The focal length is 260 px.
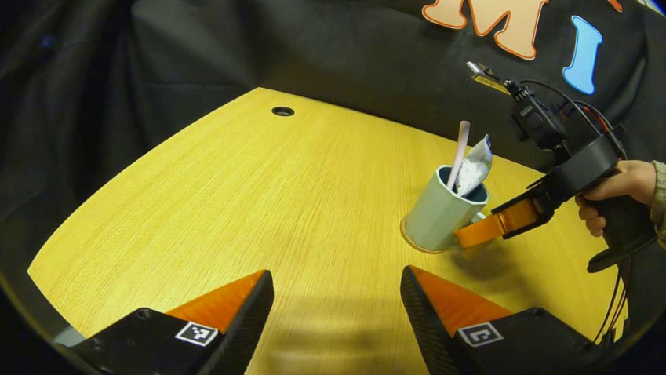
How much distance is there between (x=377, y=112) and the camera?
639 millimetres

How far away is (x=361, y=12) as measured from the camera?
44.7 centimetres

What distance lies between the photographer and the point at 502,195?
481 mm

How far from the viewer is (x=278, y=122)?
19.95 inches

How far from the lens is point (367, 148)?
19.79 inches

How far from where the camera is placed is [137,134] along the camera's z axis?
22.96 inches

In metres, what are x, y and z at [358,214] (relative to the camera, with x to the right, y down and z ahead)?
(0.036, 0.043, 0.347)

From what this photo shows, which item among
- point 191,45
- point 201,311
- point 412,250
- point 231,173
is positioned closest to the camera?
point 201,311

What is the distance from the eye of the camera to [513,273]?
302 mm

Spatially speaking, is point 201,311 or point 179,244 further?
point 179,244

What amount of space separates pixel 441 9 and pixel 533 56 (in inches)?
11.78

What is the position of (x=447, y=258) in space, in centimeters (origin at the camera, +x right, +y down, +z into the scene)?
(15.7, 11.5, 31.1)

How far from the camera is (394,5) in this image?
423 millimetres

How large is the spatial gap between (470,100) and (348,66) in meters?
0.34

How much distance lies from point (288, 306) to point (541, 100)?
80.5cm

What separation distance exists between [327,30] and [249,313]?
63.1 cm

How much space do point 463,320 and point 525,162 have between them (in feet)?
2.66

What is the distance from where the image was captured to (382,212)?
36.1cm

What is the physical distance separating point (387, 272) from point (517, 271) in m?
0.24

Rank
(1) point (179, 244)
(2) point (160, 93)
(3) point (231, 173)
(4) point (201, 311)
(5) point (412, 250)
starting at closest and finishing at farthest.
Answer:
(4) point (201, 311), (1) point (179, 244), (5) point (412, 250), (3) point (231, 173), (2) point (160, 93)

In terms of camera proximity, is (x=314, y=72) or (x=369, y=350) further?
(x=314, y=72)

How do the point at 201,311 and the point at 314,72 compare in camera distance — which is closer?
the point at 201,311

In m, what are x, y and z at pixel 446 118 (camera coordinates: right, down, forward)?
(0.312, -0.212, 0.612)
